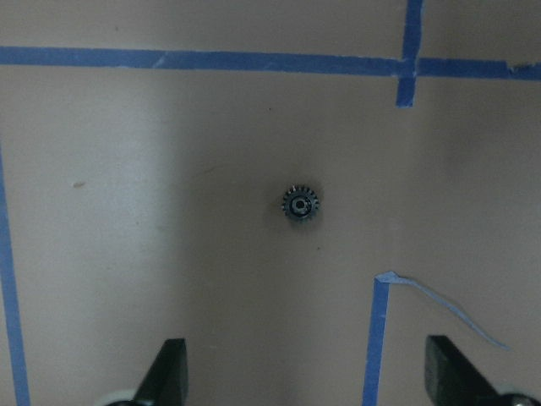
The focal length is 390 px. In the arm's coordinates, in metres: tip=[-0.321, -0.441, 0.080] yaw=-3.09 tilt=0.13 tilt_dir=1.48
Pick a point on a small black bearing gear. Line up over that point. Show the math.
Small black bearing gear: pixel (301, 202)
Where the gripper would land: (295, 264)
Offset right in the picture ≈ 0.004 m
Offset up in the picture ≈ 0.041 m
Picture right, in the arm's axes = (cos(yaw), sin(yaw)) = (cos(-3.09), sin(-3.09)) = (-0.999, -0.052)
Picture up, in the arm's axes = (-sin(yaw), cos(yaw)) = (0.052, -0.999)
Move = offset right × picture right + offset up × picture up = 0.004 × (-0.999, -0.052) + 0.041 × (0.052, -0.999) = (-0.002, -0.041) m
Target = tip + move = (-0.321, -0.441) + (-0.002, -0.041) = (-0.323, -0.482) m
Length of the move = √((-0.002)² + (-0.041)²) = 0.041 m
Lined up before the move (within 0.02 m)? 0.041 ≥ 0.02, so no
